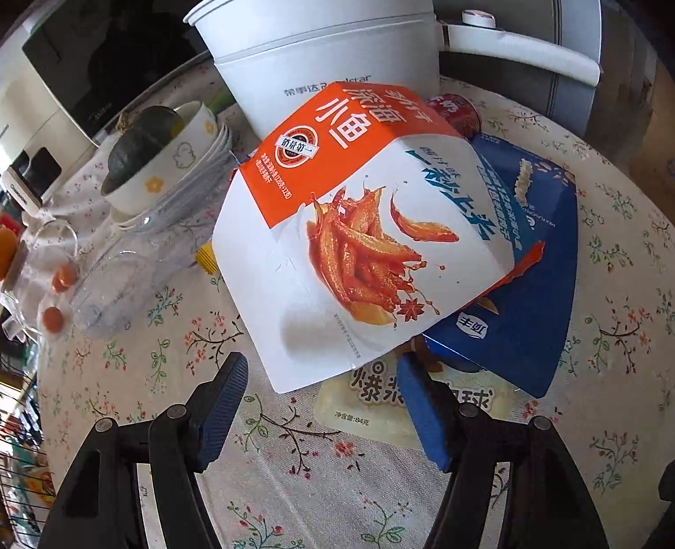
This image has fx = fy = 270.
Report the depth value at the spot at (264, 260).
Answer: approx. 12.9 cm
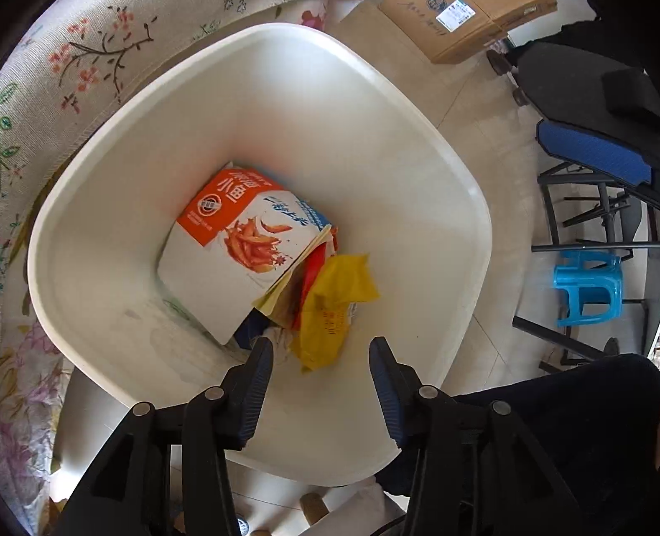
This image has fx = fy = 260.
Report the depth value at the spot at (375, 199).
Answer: approx. 23.0 cm
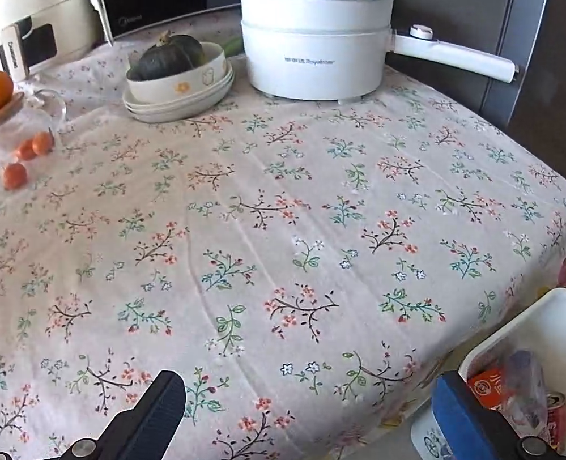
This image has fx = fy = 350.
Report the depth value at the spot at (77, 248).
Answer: approx. 32.2 cm
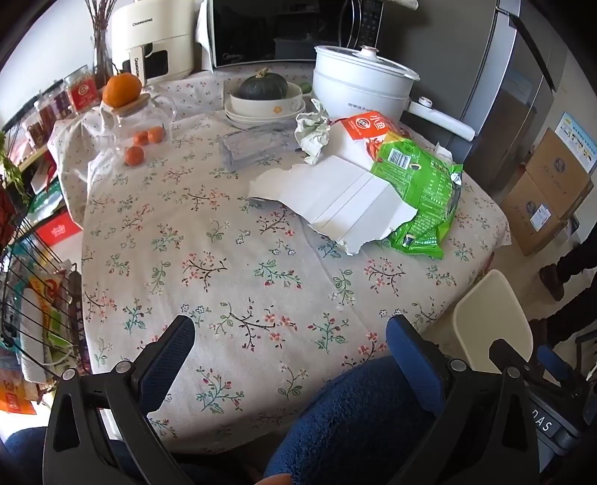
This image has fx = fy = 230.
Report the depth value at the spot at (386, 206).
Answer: approx. 27.1 cm
